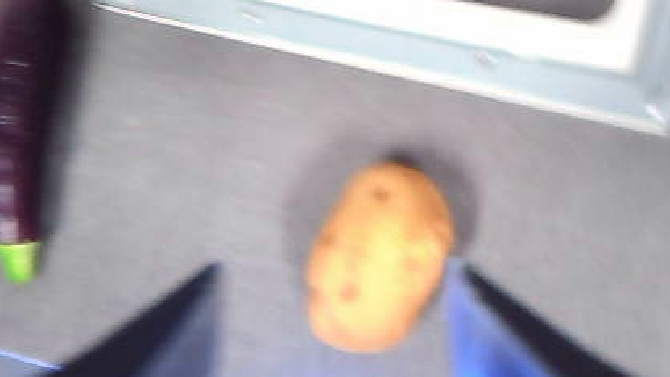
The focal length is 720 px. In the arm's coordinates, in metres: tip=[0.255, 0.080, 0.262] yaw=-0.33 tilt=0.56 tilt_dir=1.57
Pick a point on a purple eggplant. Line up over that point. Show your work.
Purple eggplant: at (28, 45)
Where the gripper would land: (438, 263)
Gap right in the image ≈ -0.221 m
Gap up in the image ≈ 0.117 m
Image right, in the arm's axes = (cos(yaw), sin(yaw)) = (cos(-0.33), sin(-0.33)) = (0.946, -0.324)
Image up, in the arm's axes = (-sin(yaw), cos(yaw)) = (0.324, 0.946)
Move = gap right · image right + gap up · image up = -0.221 · (0.946, -0.324) + 0.117 · (0.324, 0.946) = (-0.171, 0.182) m
Target = tip + move = (0.255, 0.080) + (-0.171, 0.182) = (0.084, 0.262) m
Distance to move = √((-0.171)² + 0.182²) = 0.250 m
Lined up already (within 0.02 m)? 0.250 ≥ 0.02, so no
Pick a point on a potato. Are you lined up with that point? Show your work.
Potato: at (385, 239)
Where the gripper would land: (438, 263)
Gap right in the image ≈ -0.022 m
Gap up in the image ≈ 0.012 m
Image right, in the arm's axes = (cos(yaw), sin(yaw)) = (cos(-0.33), sin(-0.33)) = (0.946, -0.324)
Image up, in the arm's axes = (-sin(yaw), cos(yaw)) = (0.324, 0.946)
Move = gap right · image right + gap up · image up = -0.022 · (0.946, -0.324) + 0.012 · (0.324, 0.946) = (-0.017, 0.018) m
Target = tip + move = (0.255, 0.080) + (-0.017, 0.018) = (0.238, 0.098) m
Distance to move = √((-0.017)² + 0.018²) = 0.025 m
Lined up (within 0.02 m)? 0.025 ≥ 0.02, so no
